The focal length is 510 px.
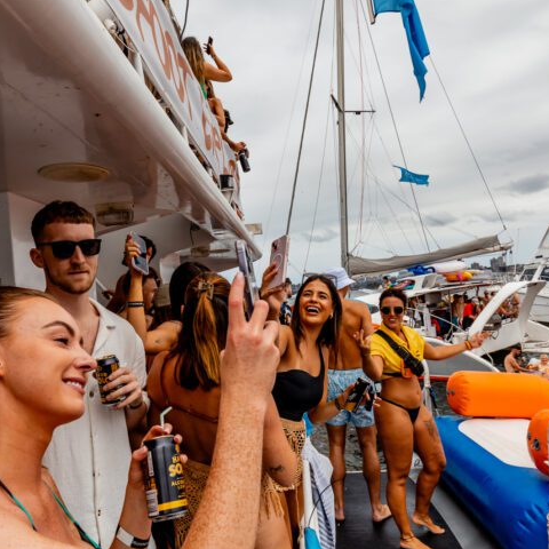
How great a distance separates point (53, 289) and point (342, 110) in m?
15.2

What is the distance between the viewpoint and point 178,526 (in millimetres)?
2414

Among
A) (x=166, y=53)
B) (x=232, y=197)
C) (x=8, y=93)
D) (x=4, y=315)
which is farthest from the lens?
(x=232, y=197)

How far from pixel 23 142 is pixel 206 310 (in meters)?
1.05

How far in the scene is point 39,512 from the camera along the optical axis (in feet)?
3.84

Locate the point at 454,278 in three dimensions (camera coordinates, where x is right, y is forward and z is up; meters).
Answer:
(8.16, 23.71, -0.20)

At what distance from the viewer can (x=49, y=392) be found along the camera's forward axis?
1.15 metres

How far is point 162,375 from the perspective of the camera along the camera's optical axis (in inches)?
95.1

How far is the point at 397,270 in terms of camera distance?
56.8ft

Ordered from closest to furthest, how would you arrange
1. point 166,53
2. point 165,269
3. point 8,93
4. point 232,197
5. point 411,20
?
point 8,93, point 166,53, point 232,197, point 165,269, point 411,20

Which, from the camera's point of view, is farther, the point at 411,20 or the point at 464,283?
the point at 464,283

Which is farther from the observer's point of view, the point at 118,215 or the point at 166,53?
the point at 118,215

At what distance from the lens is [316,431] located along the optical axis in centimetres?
1089

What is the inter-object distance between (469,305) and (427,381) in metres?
16.8

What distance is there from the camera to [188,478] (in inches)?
92.9

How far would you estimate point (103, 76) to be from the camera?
5.00 ft

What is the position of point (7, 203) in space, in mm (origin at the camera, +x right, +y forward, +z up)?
(-1515, 2793, 405)

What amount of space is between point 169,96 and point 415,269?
77.4 ft

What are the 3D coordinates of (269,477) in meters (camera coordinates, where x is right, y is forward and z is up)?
(-0.03, 2.31, -0.94)

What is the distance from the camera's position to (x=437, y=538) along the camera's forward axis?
14.3 ft

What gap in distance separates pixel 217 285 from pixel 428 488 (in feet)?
10.0

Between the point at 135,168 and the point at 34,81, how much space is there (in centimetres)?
104

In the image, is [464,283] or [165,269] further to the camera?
[464,283]
